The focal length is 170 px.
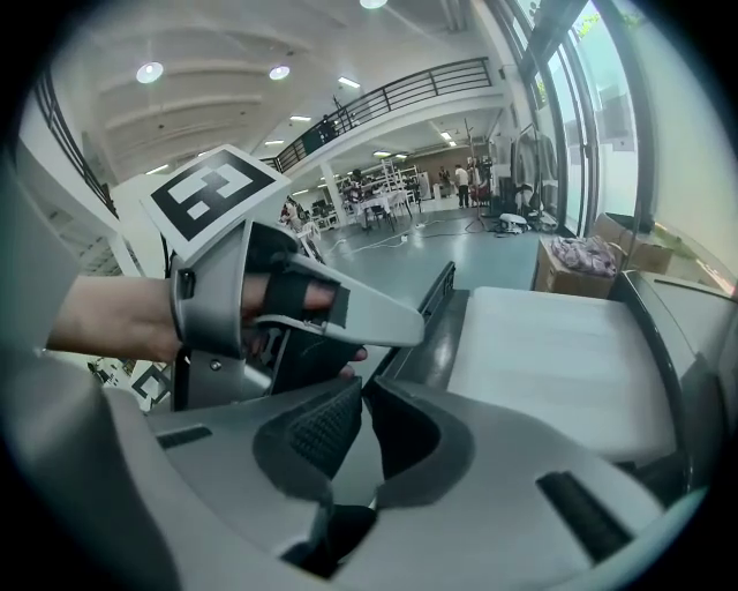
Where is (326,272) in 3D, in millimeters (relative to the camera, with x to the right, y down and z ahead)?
(-25, -12, 104)

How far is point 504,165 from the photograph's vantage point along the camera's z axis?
2.497 m

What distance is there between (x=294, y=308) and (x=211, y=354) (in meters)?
0.060

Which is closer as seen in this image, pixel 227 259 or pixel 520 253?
pixel 227 259

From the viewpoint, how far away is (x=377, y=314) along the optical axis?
0.113 metres

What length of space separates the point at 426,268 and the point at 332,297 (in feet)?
6.665

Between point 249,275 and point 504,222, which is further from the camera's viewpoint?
point 504,222

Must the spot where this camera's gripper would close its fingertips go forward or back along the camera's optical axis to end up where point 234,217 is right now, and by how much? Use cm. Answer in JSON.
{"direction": "back", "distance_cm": 3.0}

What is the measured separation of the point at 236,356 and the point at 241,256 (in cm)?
5.5

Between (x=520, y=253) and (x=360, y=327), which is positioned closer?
(x=360, y=327)

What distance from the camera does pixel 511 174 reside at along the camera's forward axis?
1.999 meters

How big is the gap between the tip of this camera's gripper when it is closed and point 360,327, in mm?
31

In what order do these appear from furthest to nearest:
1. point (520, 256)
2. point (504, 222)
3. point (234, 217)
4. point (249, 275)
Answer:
point (504, 222)
point (520, 256)
point (249, 275)
point (234, 217)

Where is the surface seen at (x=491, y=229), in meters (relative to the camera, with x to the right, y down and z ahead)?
(1.946, -0.998, 2.301)

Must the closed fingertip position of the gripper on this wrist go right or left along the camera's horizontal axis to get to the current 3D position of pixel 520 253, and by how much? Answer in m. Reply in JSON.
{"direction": "right", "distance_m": 1.726}

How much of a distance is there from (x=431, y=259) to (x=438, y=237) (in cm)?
79.5

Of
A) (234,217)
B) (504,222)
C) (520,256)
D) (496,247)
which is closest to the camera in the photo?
(234,217)

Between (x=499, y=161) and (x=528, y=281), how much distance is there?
11.473 ft

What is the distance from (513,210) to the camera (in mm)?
2231

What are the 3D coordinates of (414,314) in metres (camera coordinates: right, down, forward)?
(0.034, 0.016, 0.124)

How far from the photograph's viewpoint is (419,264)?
2.100 meters

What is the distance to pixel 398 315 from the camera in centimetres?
11.9

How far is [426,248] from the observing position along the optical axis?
7.994ft

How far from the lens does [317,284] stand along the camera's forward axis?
0.106m

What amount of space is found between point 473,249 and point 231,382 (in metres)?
2.433

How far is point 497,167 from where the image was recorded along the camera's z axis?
2.757 metres

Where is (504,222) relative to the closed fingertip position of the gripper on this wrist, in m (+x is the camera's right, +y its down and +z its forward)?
(2.072, -1.118, 2.015)
